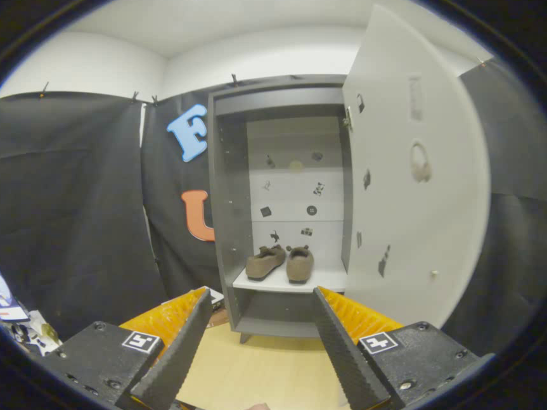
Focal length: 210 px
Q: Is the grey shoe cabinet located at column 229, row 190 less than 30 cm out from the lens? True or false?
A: False.
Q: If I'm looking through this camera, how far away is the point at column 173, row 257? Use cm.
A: 111.3 cm.
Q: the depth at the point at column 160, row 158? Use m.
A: 1.090 m.
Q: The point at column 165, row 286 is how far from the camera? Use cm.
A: 114.6 cm.
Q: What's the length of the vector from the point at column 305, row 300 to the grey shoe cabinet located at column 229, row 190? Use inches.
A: 22.4 in.
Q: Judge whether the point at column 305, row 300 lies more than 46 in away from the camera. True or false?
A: False.
